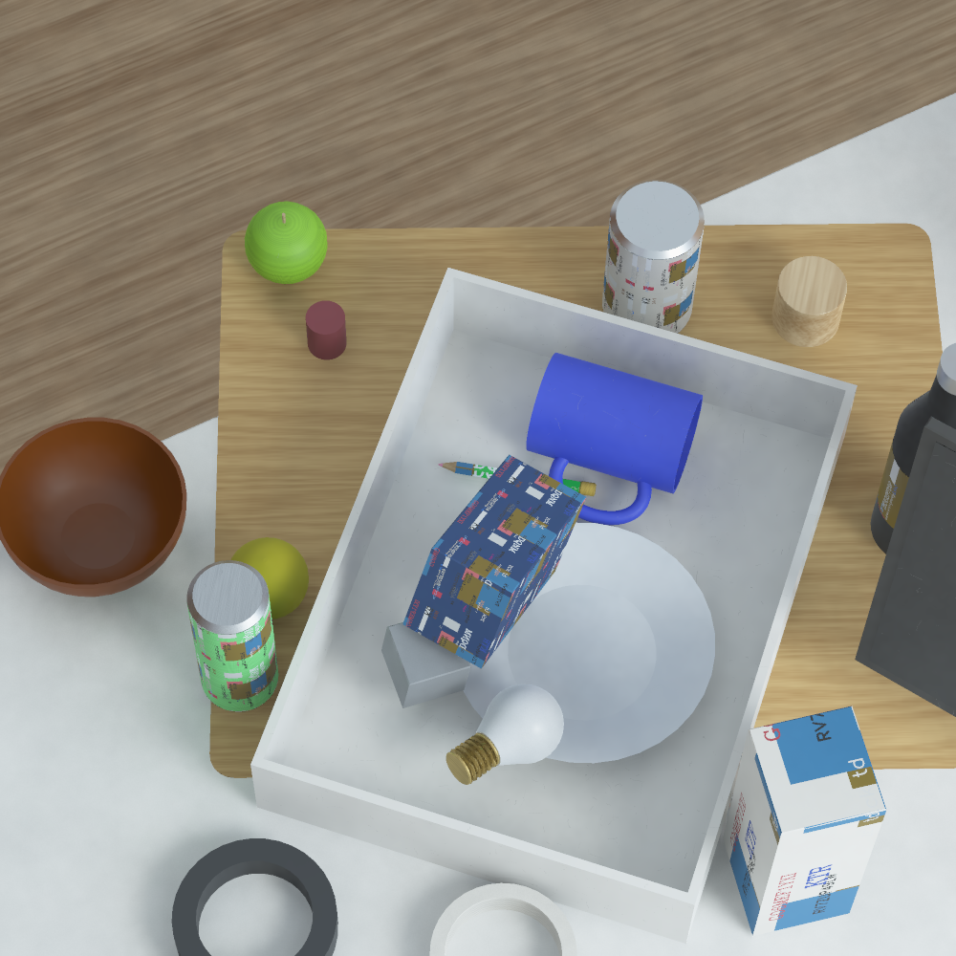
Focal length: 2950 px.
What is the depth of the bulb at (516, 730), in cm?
196.7
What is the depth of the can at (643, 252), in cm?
205.2
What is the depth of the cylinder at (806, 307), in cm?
213.1
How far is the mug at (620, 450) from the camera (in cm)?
204.1
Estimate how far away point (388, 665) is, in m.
1.986
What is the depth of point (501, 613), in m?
1.901
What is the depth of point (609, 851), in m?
1.962
